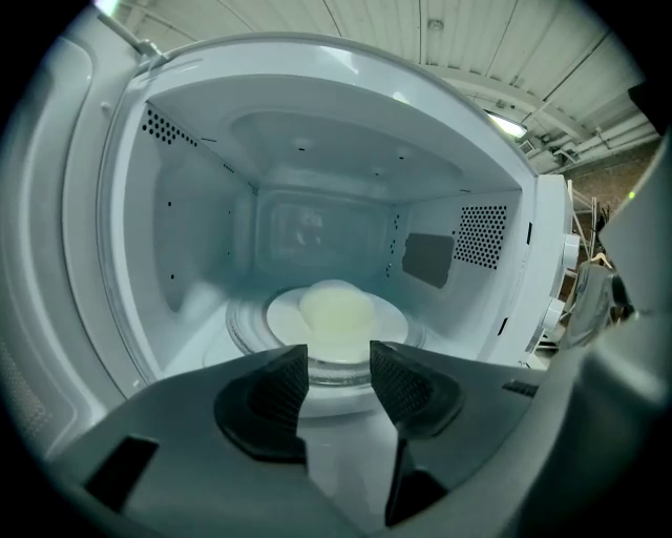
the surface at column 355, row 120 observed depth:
7.6 cm
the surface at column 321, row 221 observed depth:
30.2 cm
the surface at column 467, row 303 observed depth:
14.9 cm
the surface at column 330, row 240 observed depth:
31.5 cm
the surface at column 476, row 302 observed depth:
13.9 cm
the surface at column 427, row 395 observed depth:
4.5 cm
